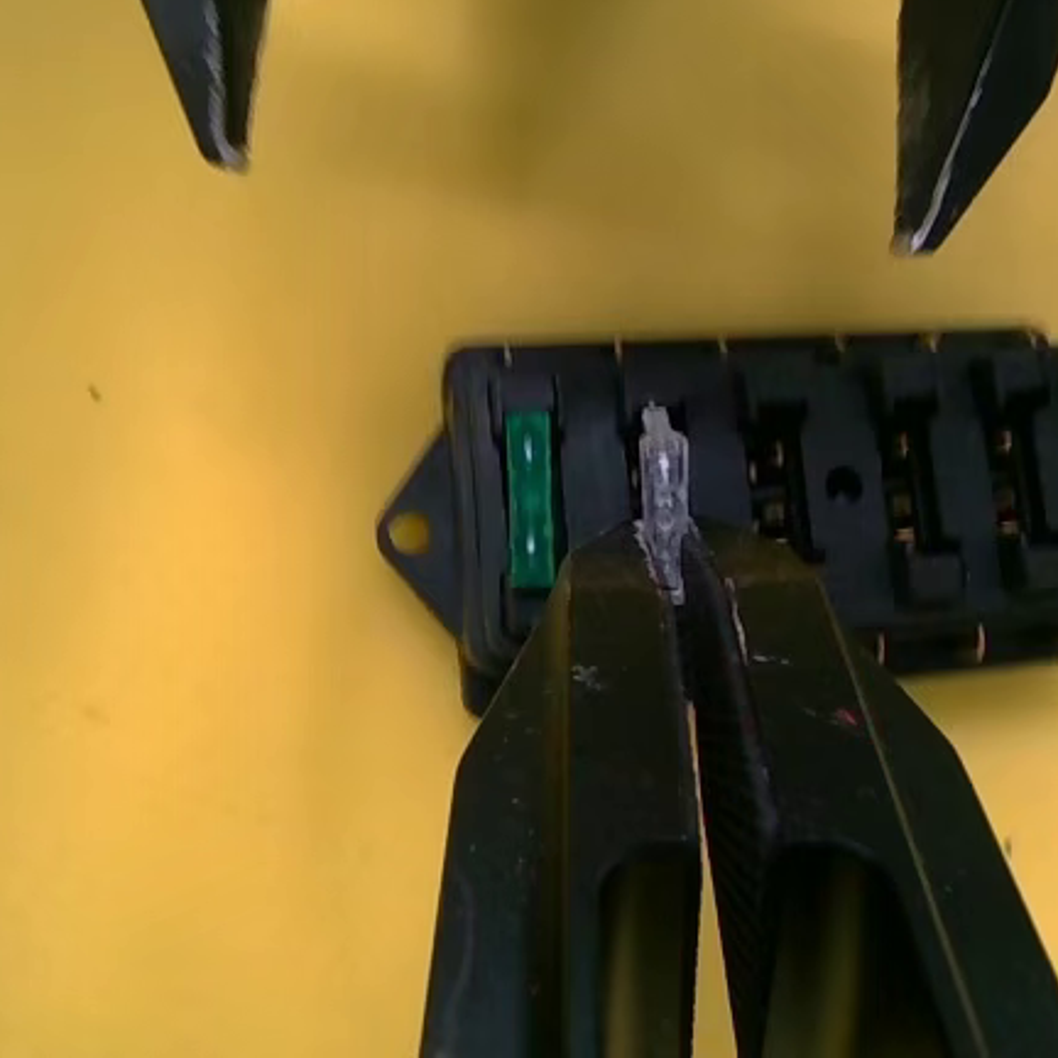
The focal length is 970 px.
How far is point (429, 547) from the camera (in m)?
0.126
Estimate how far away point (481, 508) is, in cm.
10.9
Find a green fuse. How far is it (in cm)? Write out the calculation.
Location: (527, 432)
Endpoints: (526, 412), (533, 588)
Size in pixels = √((533 − 526)² + (588 − 412)²) = 176 px
Actual size ≈ 2.0 cm
Depth = focal length × actual size ÷ size in pixels = 970 × 2.0 ÷ 176 = 11.0 cm
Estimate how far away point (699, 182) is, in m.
0.146
